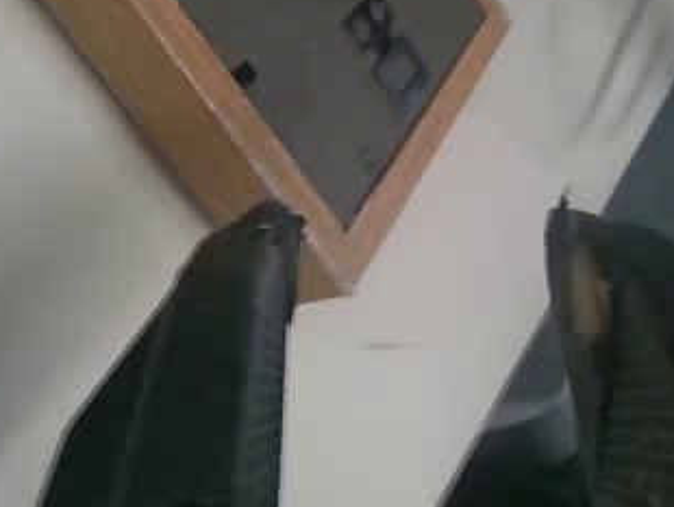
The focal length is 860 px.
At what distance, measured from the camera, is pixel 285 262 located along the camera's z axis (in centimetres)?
9.5

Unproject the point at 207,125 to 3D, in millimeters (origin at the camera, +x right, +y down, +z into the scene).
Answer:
(-24, -24, 157)

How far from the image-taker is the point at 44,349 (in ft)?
0.488

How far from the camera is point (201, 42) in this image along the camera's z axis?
154mm

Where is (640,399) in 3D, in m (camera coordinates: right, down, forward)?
(0.027, 0.013, 0.077)

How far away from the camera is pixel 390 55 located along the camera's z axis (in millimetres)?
201

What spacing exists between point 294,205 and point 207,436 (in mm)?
103

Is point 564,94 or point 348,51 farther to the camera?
point 564,94

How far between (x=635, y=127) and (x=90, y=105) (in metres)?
0.248

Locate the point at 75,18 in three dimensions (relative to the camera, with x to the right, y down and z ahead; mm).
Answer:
(-47, -42, 151)

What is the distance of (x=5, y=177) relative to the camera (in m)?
0.146

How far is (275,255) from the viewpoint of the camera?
91 mm

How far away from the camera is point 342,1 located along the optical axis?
0.189 metres

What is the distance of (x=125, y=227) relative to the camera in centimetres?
16.3

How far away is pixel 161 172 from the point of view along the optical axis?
0.557ft

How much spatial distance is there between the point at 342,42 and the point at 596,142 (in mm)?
157

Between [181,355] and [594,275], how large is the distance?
0.138 ft

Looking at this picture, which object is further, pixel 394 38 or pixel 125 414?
pixel 394 38

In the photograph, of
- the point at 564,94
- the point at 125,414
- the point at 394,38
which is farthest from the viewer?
the point at 564,94

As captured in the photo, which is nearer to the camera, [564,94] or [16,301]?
[16,301]

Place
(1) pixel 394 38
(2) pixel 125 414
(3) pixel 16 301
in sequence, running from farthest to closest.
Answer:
(1) pixel 394 38 → (3) pixel 16 301 → (2) pixel 125 414

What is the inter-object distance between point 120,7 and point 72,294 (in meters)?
0.051
